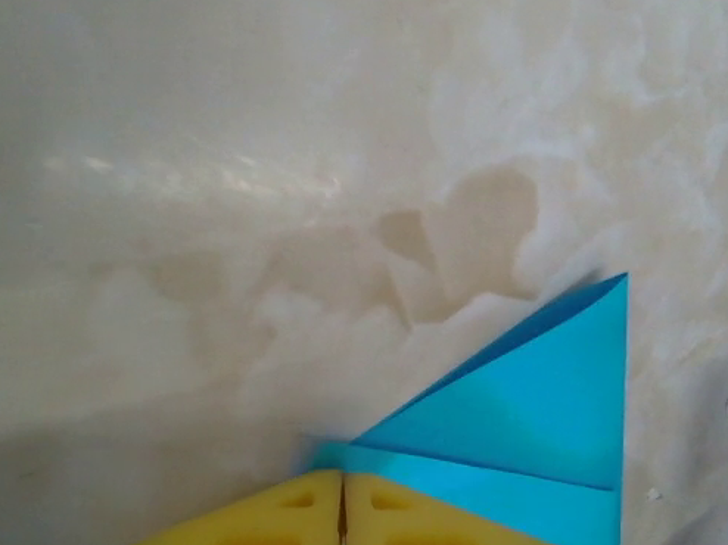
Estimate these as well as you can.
[request] Does the end effector need a leftward or rightward shift to align with the paper @ (x=526, y=408)?
[reply] Right
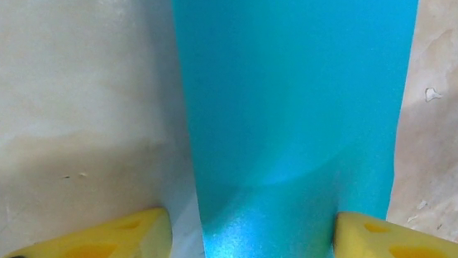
[request] Does the end effector need a leftward or rightward shift to align with the paper @ (x=297, y=72)?
[reply] Right
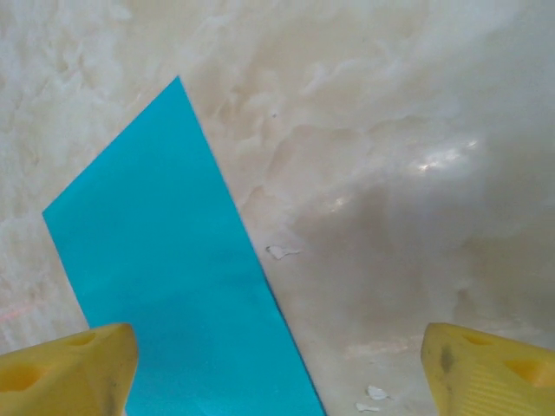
[request] Does the end effector need a leftward or rightward shift to align with the paper @ (x=173, y=286)?
[reply] Left
